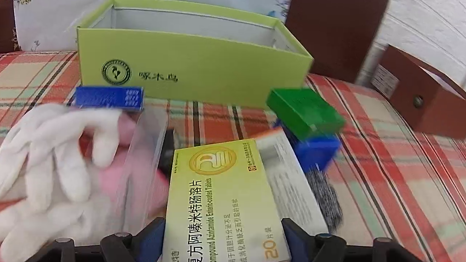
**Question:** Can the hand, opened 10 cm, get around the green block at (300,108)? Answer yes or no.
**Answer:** yes

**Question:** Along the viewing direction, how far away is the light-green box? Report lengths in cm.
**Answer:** 28 cm

